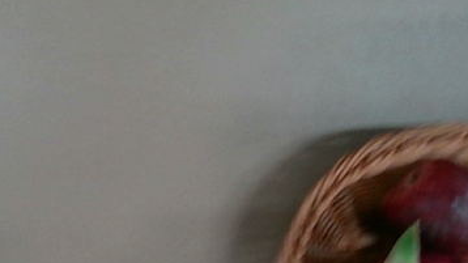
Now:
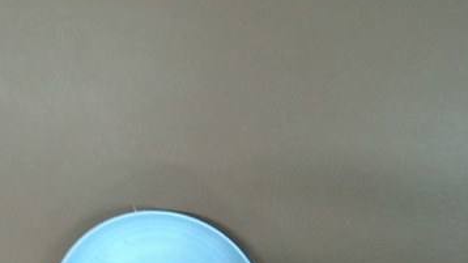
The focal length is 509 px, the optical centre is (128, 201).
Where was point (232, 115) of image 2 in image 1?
out of view
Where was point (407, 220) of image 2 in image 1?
[53, 112]
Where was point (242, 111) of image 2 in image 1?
out of view
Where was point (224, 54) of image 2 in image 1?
out of view
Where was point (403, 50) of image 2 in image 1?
out of view
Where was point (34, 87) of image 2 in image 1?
out of view
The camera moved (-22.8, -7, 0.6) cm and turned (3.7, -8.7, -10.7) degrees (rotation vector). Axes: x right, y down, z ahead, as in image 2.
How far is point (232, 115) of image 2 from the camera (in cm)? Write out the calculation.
In image 1: out of view, so can't triangulate
Depth ≈ 45.1 cm
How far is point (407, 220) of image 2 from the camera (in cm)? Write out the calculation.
In image 1: (53, 112)
Lens distortion: small
With the camera's turn undone = (53, 112) rotated by (-3.7, 8.7, 10.7) degrees = (145, 141)
Shift in x = 145 - 407 = -262 px
Pixels from centre = 145 - 128 = 17 px
Depth = (focal length · move right - pixels from centre · move ahead) / shift = (509 · (-22.8) - 17 · 0.6) / (-262) = (-11605.2 - 10.2) / (-262) = -11615.4 / (-262) = 44.3 cm
